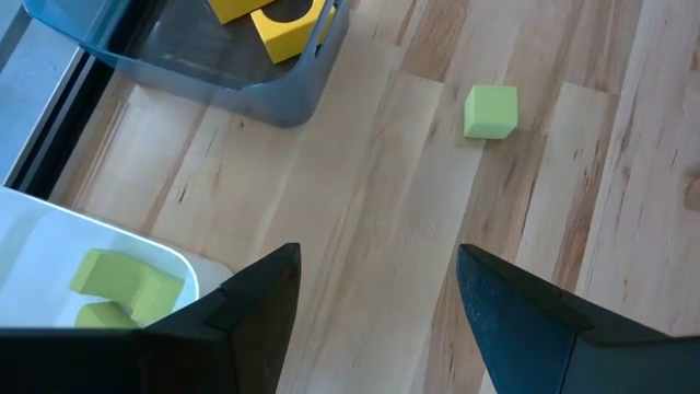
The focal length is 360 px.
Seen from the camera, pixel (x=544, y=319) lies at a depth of 6.8 centimetres.
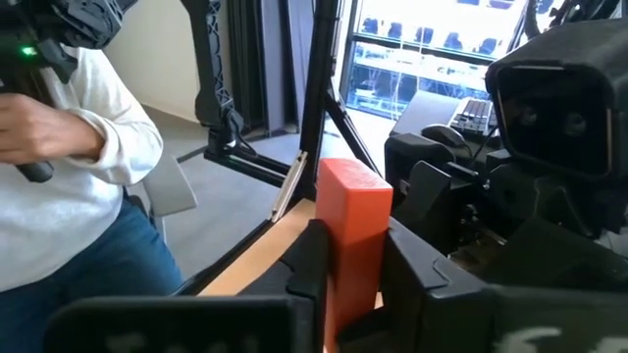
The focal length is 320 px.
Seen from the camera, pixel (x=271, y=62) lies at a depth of 253.9 centimetres.
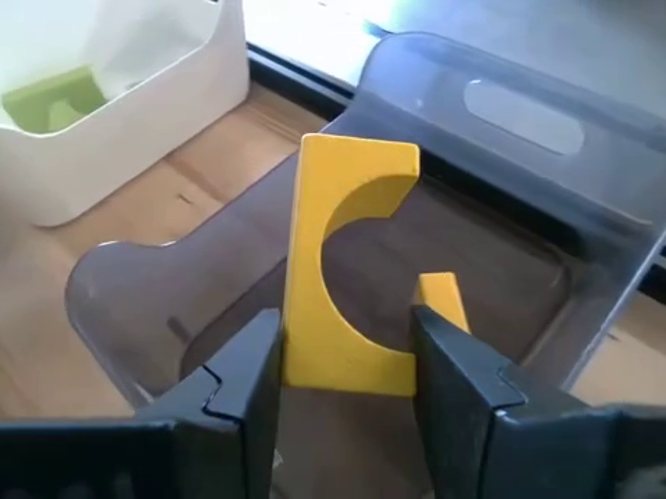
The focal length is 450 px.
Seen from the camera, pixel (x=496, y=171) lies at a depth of 24.0 centimetres.
